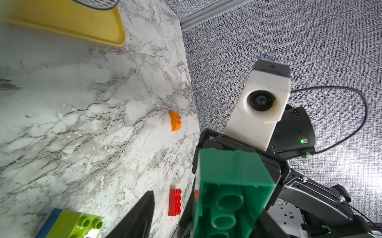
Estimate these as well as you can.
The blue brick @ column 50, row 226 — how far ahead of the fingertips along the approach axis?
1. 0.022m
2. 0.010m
1
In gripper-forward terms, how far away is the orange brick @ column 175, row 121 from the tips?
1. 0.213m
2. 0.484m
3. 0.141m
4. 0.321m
4
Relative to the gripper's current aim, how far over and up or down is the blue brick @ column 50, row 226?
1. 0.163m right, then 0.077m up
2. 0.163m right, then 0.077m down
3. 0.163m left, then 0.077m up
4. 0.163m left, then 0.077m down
4
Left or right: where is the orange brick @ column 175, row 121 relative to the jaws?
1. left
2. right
1
